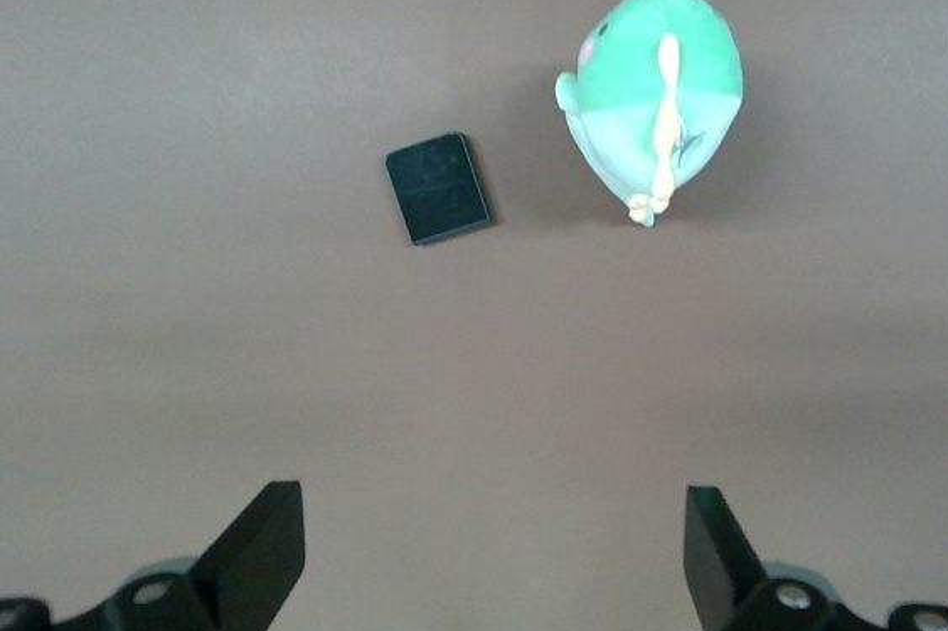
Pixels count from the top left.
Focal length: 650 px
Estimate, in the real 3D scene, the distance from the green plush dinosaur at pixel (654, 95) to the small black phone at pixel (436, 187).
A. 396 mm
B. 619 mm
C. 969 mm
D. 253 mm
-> D
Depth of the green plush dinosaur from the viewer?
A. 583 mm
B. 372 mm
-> B
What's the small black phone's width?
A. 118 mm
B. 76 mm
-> B
